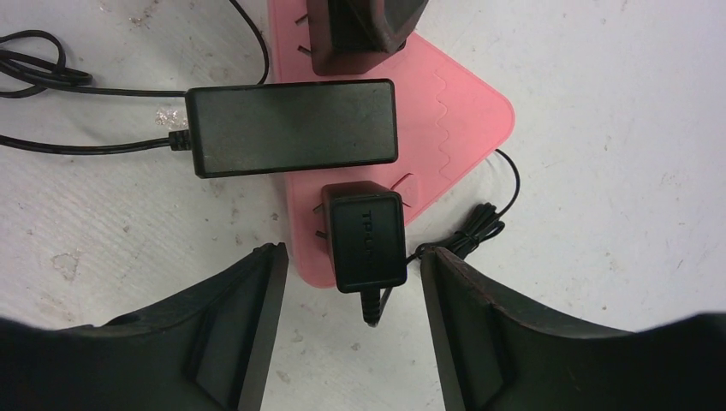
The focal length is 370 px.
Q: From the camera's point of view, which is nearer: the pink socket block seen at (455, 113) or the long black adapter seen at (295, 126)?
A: the long black adapter
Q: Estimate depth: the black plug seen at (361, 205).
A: 12.9 cm
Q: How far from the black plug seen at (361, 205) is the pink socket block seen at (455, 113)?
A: 8.1 cm
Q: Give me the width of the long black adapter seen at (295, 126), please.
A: 2.9 cm
